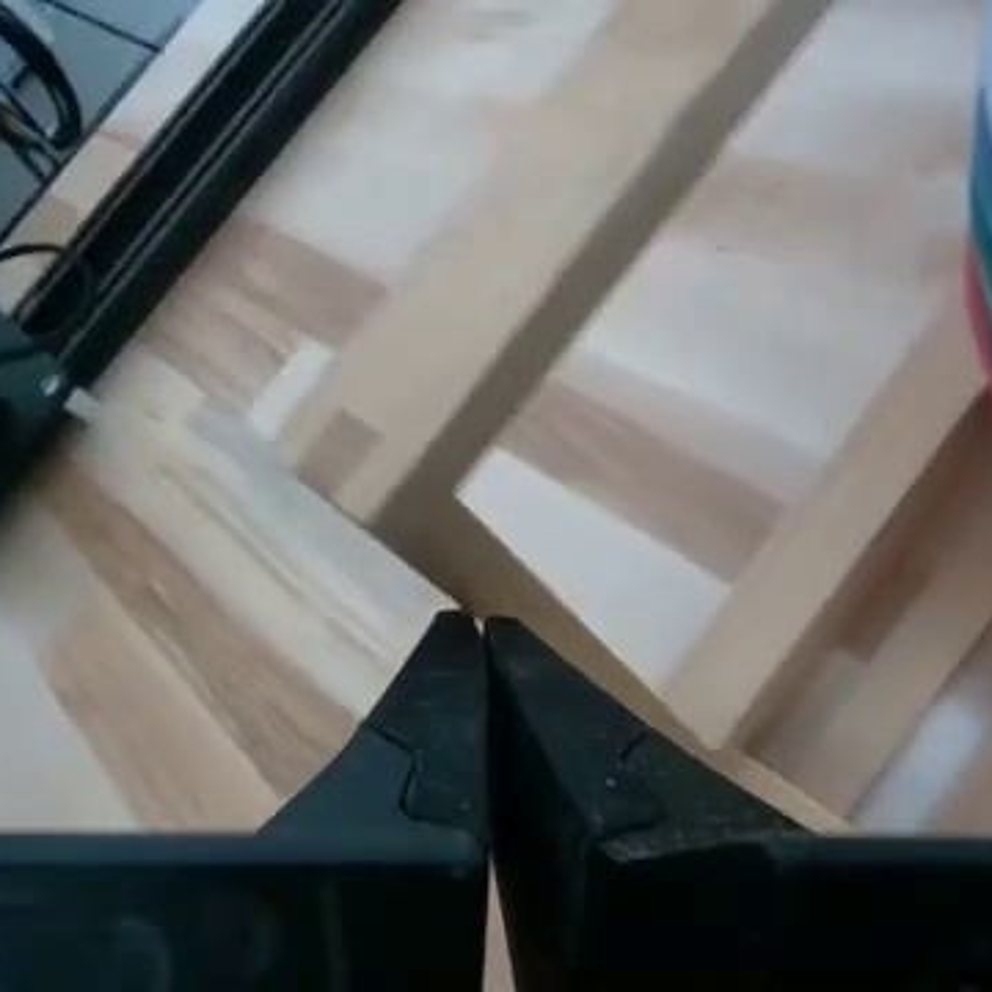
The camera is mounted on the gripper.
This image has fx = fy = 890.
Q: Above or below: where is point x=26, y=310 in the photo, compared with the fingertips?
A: Above
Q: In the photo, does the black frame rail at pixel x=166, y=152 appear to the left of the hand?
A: Yes
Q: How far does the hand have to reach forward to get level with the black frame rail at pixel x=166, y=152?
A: About 0.407 m
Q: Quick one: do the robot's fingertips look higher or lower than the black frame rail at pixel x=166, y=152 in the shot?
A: Lower
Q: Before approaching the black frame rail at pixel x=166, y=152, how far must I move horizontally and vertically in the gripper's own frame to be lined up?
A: Left 0.136 m; up 0.063 m
